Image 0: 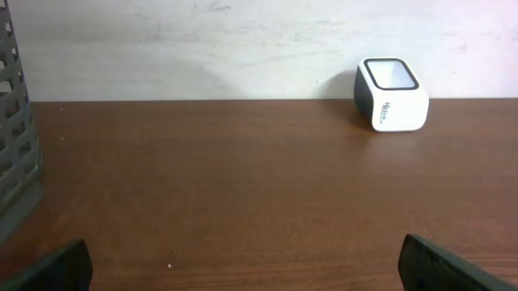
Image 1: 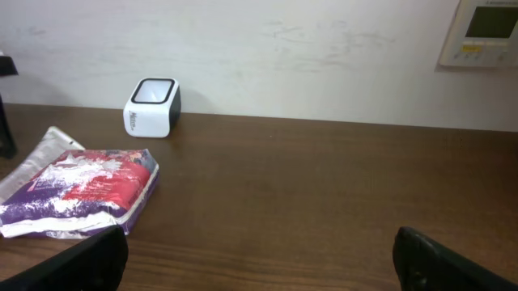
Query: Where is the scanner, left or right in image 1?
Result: left
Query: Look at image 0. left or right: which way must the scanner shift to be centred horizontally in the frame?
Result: left
